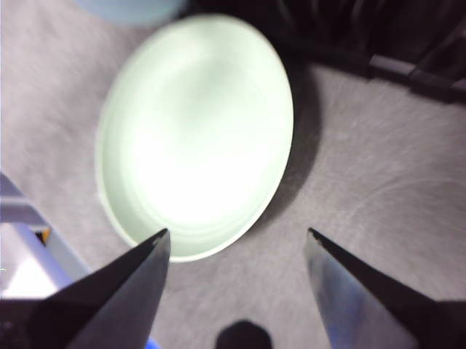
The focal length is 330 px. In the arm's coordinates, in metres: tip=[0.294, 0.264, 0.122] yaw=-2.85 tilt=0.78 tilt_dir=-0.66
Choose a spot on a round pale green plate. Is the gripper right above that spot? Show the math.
Round pale green plate: pixel (196, 127)
Spot straight below the gripper: (315, 244)
Offset right in the picture ~ -0.100 m
Offset up in the picture ~ 0.101 m
Picture right, in the arm's axes = (cos(yaw), sin(yaw)) = (cos(-2.85), sin(-2.85)) = (-0.958, -0.287)
Picture up, in the arm's axes = (-sin(yaw), cos(yaw)) = (0.287, -0.958)
Move = offset right * picture right + offset up * picture up = -0.100 * (-0.958, -0.287) + 0.101 * (0.287, -0.958) = (0.125, -0.068) m
Target = tip + move = (0.294, 0.264) + (0.125, -0.068) = (0.419, 0.196) m
Distance to move = sqrt(0.125**2 + (-0.068)**2) = 0.142 m
Lined up (within 0.02 m)? 0.142 >= 0.02, so no
